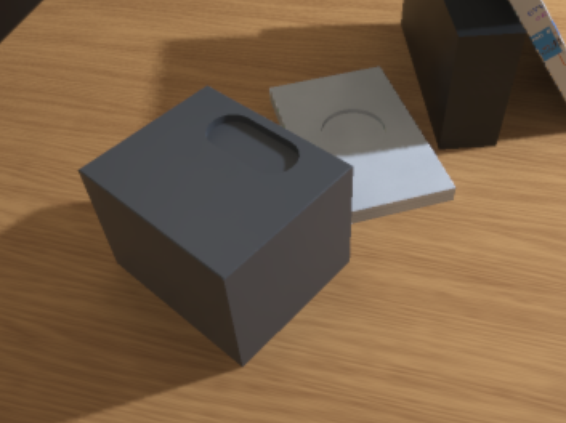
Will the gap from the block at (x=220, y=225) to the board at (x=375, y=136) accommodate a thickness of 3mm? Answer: yes
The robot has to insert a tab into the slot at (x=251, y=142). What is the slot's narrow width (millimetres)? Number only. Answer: 22
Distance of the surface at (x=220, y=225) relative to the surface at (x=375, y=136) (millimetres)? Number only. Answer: 145
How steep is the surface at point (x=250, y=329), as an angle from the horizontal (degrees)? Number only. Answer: 90
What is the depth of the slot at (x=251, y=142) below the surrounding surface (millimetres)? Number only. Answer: 4
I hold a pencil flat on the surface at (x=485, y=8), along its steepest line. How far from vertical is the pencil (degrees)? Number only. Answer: 90
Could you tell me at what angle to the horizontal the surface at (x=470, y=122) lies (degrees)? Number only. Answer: 90
